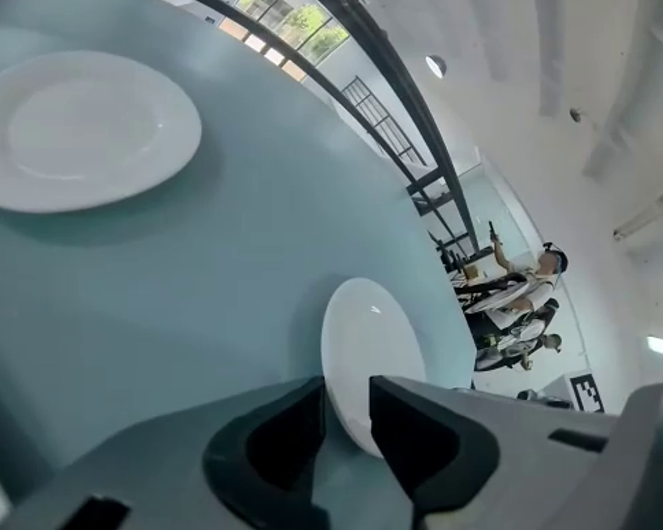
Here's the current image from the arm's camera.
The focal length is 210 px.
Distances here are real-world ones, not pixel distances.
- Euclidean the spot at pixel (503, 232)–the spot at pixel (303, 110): 238 inches.
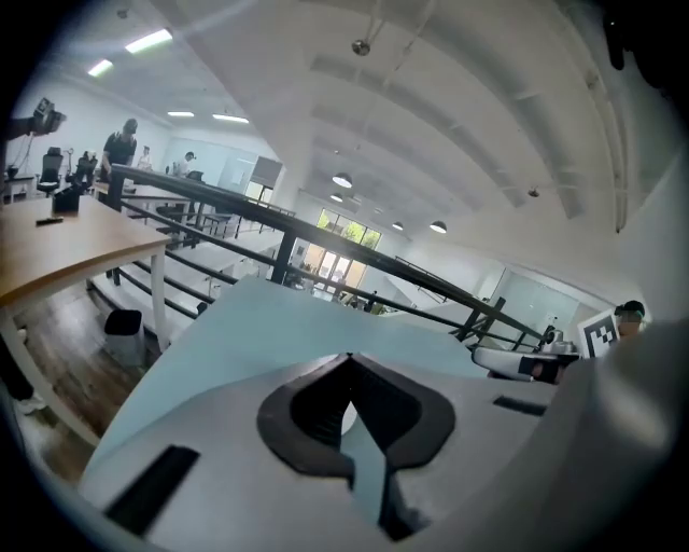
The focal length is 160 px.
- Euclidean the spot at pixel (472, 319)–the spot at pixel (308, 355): 50 inches.
